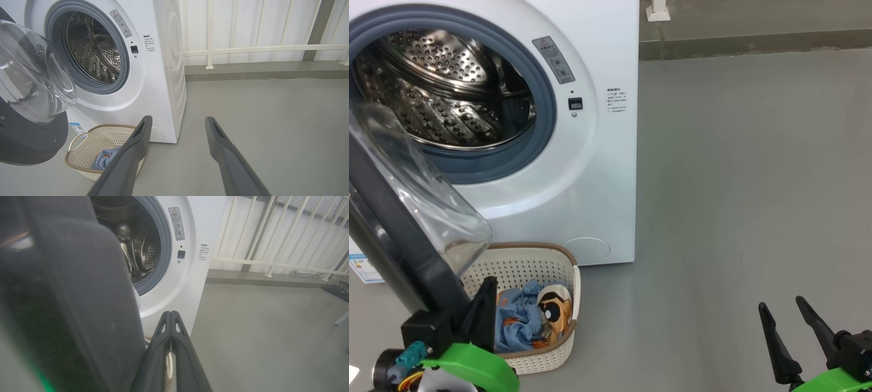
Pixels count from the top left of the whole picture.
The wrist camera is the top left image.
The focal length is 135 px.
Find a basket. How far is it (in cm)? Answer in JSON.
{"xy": [109, 140], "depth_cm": 64.0}
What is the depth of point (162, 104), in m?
0.500
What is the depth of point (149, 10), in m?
0.345
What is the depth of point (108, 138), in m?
0.637
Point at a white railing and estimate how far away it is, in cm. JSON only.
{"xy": [245, 49], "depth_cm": 106.2}
